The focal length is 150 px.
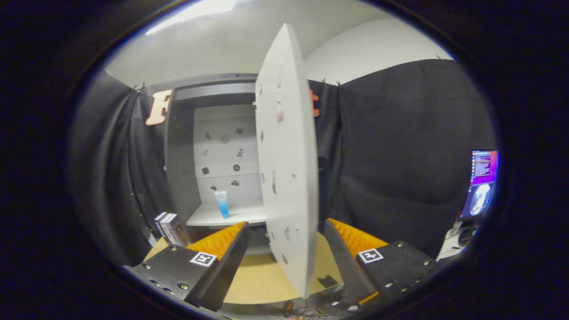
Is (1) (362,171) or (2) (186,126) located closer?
(2) (186,126)

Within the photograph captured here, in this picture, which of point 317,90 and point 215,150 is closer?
point 215,150

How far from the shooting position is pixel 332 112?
1.000 meters

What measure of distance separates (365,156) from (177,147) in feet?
3.446

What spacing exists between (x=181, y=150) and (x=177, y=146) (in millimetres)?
40

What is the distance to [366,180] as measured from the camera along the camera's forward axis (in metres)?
0.870

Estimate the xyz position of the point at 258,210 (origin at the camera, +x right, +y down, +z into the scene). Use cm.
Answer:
(-12.6, 22.4, 60.2)

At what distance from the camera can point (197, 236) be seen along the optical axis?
1.630 ft

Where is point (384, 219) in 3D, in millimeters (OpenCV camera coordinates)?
(620, 396, 720)

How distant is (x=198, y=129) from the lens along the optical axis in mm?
682

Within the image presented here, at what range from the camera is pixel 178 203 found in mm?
412

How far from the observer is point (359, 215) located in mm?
897

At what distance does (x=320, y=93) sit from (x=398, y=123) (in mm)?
649

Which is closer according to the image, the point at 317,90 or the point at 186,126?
the point at 186,126

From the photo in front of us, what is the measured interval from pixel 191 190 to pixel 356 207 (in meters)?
1.033

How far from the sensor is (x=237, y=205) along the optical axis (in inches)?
26.32

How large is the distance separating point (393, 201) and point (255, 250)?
81.3 cm

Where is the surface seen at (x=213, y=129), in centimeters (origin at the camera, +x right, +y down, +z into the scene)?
(-41.3, -23.1, 71.2)

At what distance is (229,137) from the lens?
744 mm

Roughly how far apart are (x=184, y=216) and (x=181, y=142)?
14.06 inches

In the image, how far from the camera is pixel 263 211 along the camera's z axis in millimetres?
593
